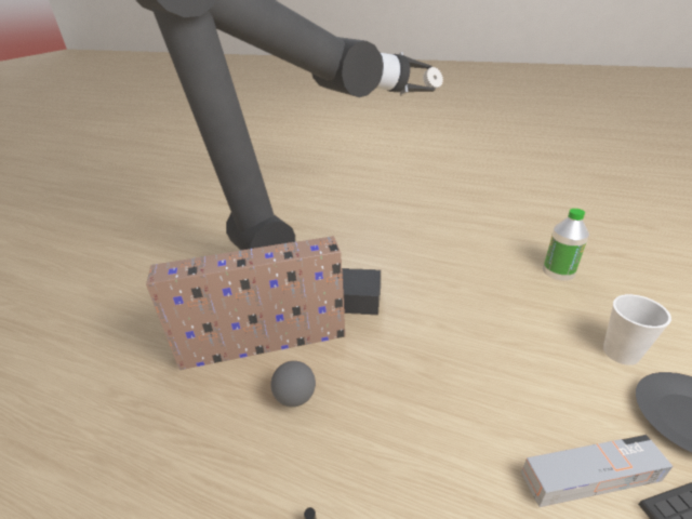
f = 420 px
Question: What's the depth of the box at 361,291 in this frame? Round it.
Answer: Roughly 84 cm.

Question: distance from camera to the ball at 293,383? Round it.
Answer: 64 cm, roughly.

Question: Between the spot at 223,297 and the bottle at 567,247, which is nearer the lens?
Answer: the spot at 223,297

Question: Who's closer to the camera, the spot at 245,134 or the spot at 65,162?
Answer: Looks like the spot at 245,134.

